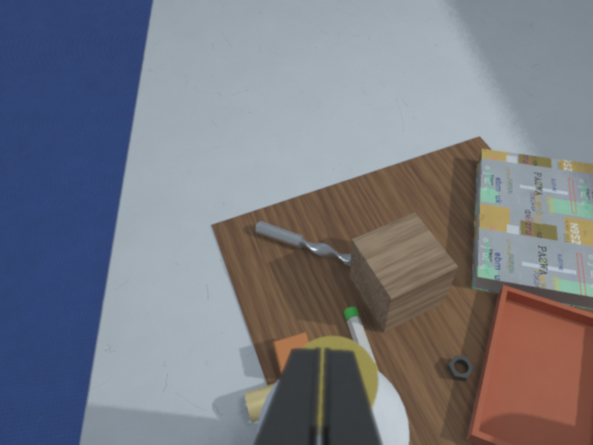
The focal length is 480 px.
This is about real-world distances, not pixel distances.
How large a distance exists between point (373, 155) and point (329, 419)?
1.382ft

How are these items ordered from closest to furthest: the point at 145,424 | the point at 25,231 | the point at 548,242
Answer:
the point at 145,424 < the point at 548,242 < the point at 25,231

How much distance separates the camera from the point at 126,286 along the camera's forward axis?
1.395 ft

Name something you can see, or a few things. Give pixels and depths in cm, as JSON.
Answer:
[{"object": "nut", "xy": [462, 362], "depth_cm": 35.8}, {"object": "tray", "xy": [544, 375], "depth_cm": 34.9}, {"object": "cube", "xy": [400, 271], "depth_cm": 34.8}]

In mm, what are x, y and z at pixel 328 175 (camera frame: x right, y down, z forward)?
(33, -48, 488)

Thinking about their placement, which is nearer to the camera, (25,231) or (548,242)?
(548,242)

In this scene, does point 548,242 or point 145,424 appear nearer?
point 145,424

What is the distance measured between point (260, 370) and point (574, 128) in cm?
41.8

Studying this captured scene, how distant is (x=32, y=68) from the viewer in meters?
2.204

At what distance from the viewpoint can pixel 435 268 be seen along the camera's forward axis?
348mm

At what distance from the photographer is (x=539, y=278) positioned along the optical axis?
378 millimetres

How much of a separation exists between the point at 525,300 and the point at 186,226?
0.305 meters

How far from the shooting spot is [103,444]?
0.349 meters

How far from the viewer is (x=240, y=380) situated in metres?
0.369

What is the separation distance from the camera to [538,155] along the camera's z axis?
1.598 feet

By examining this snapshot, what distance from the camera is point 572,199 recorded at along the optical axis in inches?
16.65

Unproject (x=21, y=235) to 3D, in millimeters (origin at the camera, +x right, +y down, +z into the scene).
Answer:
(-899, 41, 1643)

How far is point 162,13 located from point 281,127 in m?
0.298
